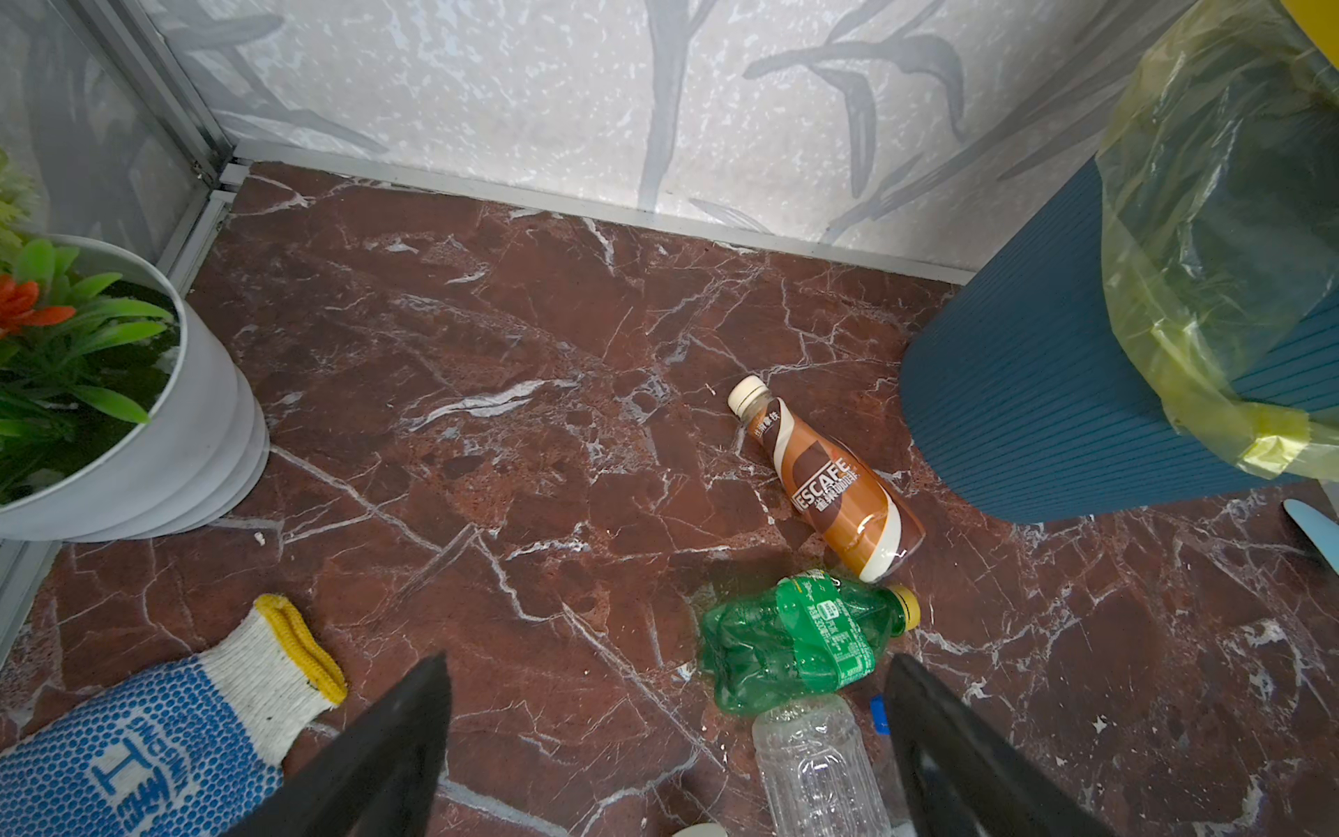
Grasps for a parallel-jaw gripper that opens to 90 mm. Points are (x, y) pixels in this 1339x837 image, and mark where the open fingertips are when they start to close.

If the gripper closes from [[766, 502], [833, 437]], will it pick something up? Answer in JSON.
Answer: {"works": true}

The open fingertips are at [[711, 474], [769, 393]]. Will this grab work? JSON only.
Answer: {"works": false, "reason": "off_balance"}

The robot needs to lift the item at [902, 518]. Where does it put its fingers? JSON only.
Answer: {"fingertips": [[785, 515], [855, 452]]}

